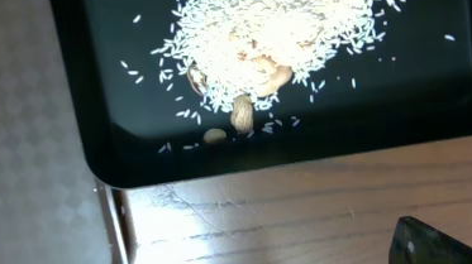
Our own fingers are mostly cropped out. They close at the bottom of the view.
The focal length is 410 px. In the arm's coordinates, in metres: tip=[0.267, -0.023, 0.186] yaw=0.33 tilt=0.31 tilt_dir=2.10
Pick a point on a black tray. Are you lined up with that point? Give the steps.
Black tray: at (454, 87)
Spot straight below the gripper: (199, 120)
Error right in the picture: about 0.171 m
Error up in the picture: about 0.026 m
Picture right, in the arm's axes = (cos(yaw), sin(yaw)) = (cos(0.33), sin(0.33)) = (0.946, 0.324)
Picture up, in the arm's axes = (-sin(yaw), cos(yaw)) = (-0.324, 0.946)
Move = error right * picture right + error up * picture up = 0.171 * (0.946, 0.324) + 0.026 * (-0.324, 0.946) = (0.153, 0.080) m
Target = tip + move = (0.267, -0.023) + (0.153, 0.080) = (0.420, 0.057) m
Distance to move = sqrt(0.153^2 + 0.080^2) = 0.173 m
Lined up (within 0.02 m)? 0.173 >= 0.02, so no
